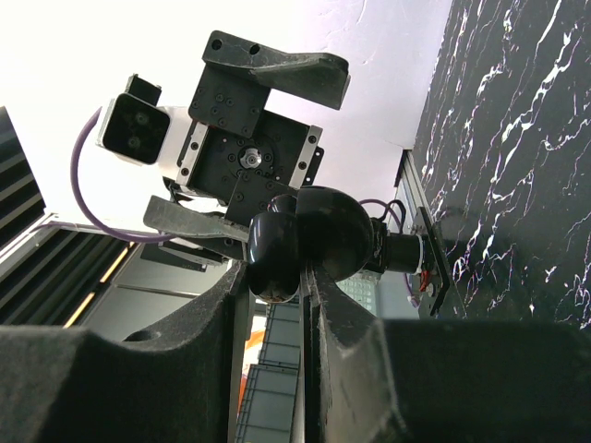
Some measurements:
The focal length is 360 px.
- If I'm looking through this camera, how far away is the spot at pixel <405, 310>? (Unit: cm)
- Close to 66.1 cm.
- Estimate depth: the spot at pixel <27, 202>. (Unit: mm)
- Its depth is about 2245 mm.
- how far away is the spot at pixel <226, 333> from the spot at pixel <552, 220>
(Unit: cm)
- I'd say 29.0 cm.
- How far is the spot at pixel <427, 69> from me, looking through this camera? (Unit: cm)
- Roughly 68.4 cm from the viewpoint.
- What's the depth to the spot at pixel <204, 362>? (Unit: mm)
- 62 mm from the camera.
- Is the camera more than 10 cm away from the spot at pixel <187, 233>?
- yep
